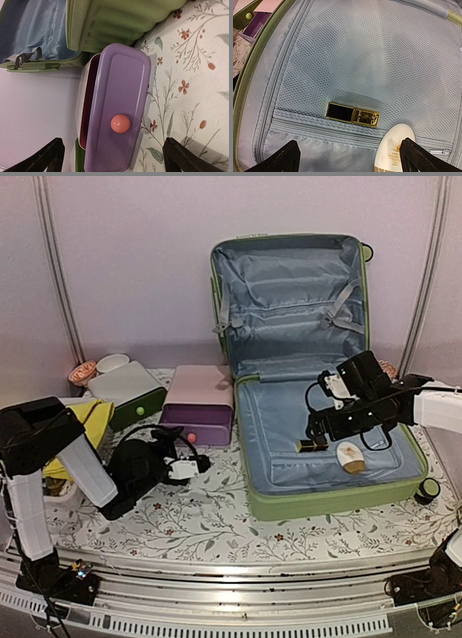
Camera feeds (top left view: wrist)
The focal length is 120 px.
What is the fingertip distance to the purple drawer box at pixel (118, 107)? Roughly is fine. Around 65 mm, I'd say.
